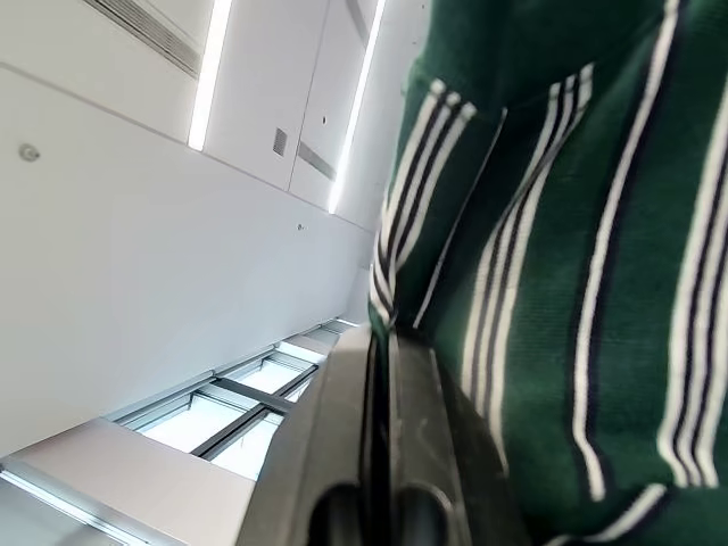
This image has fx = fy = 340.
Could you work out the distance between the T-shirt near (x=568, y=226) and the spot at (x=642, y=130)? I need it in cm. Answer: approximately 2.4 cm
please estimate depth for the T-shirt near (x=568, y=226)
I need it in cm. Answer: approximately 7.9 cm
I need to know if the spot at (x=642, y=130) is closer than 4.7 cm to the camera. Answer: no
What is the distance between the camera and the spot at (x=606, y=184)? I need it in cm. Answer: approximately 7.6 cm
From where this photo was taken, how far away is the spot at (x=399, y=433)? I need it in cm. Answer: approximately 6.0 cm
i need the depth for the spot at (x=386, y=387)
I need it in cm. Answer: approximately 7.5 cm
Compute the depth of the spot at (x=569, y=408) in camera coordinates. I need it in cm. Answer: approximately 7.5 cm
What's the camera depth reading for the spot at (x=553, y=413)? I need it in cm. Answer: approximately 7.8 cm
